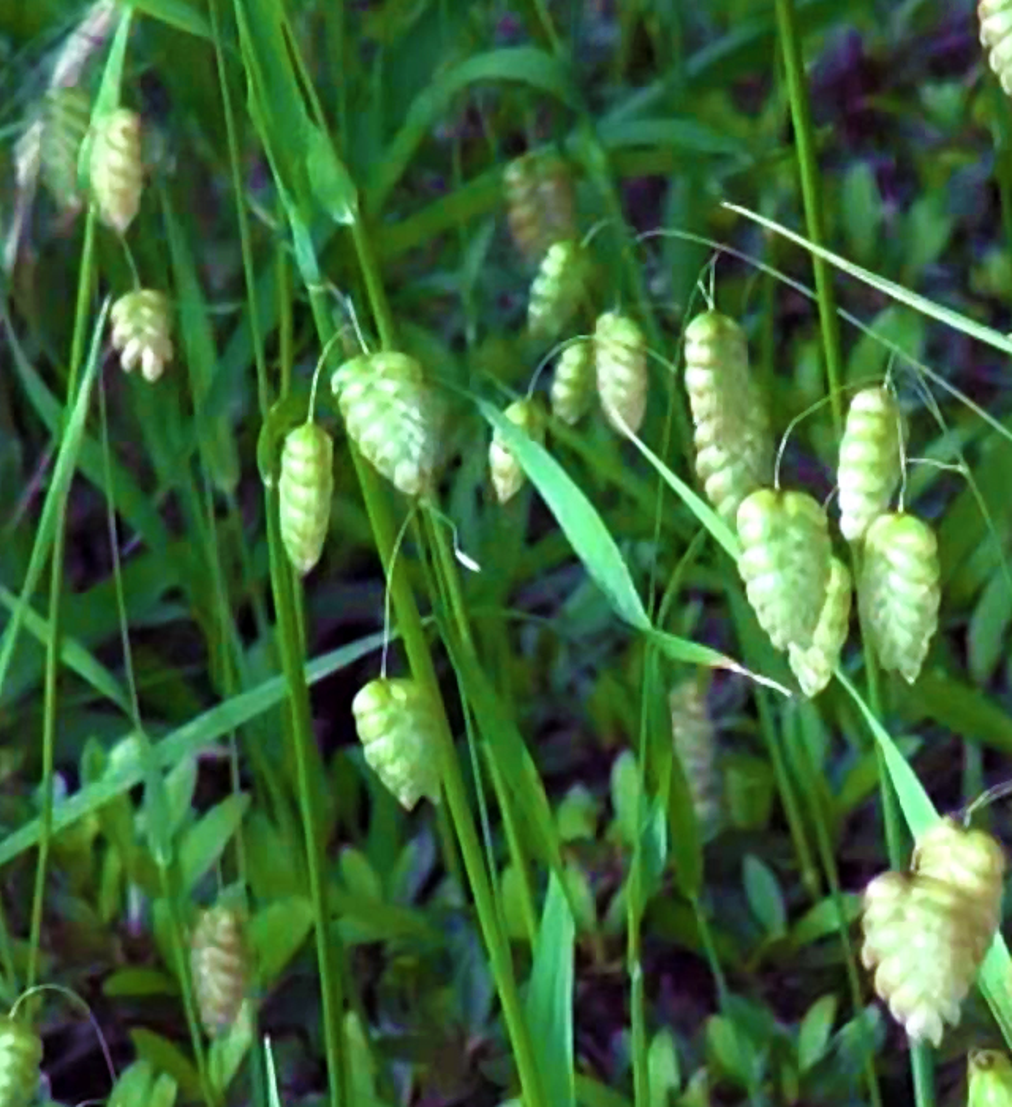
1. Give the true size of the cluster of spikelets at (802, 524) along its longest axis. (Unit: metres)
0.040 m
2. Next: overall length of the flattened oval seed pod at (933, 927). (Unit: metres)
0.019 m
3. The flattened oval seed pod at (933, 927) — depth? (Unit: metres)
0.265 m
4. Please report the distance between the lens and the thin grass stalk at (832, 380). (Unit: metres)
0.315 m
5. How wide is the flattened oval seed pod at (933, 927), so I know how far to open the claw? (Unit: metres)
0.012 m
